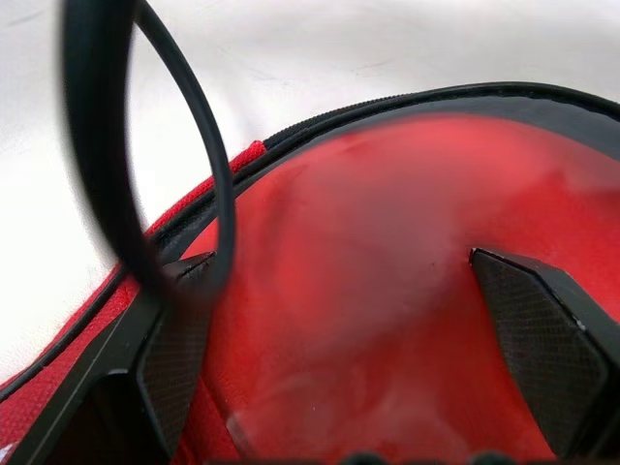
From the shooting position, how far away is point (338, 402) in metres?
0.086

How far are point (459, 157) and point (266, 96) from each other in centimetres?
7.5

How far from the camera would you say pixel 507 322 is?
0.276ft

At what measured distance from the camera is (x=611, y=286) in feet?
0.321

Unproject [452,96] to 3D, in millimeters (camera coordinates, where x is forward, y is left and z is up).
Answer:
(138, -54, 49)

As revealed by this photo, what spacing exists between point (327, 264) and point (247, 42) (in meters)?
0.111

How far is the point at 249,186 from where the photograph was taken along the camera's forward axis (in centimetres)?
11.1

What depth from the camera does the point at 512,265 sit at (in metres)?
0.081

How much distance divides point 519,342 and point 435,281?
2.5cm

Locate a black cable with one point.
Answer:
(221, 165)

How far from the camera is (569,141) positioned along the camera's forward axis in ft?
0.392

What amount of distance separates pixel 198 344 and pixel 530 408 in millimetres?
69

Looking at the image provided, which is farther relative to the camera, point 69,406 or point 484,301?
point 484,301

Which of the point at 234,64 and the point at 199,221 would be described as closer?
the point at 199,221

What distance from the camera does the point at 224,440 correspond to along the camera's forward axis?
82 mm

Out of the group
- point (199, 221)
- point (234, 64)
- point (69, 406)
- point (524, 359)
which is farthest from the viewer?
point (234, 64)

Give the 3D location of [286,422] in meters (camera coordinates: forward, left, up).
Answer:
(0.085, 0.004, -0.042)

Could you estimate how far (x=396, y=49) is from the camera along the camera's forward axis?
0.162 m
